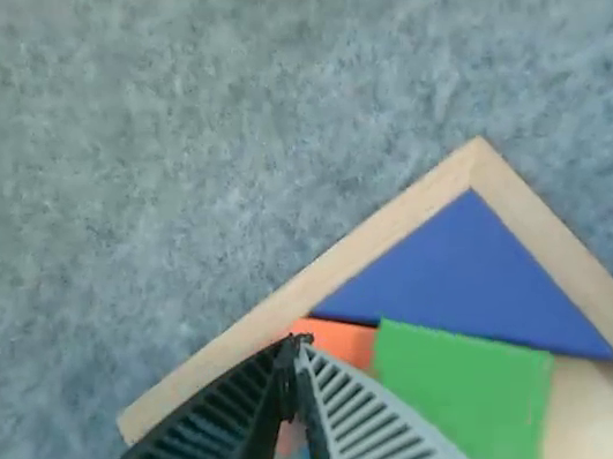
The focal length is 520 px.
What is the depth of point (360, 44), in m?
0.15
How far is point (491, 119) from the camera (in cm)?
13.3
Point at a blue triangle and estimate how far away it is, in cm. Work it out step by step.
Location: (460, 276)
Edges: (464, 333), (484, 203)
Size in the image = √((484 − 464)² + (333 − 203)²) = 132 px
True size ≈ 3.1 cm
Depth = focal length × true size / size in the image = 520 × 3.1 / 132 = 12.2 cm
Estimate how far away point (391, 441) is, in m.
0.09
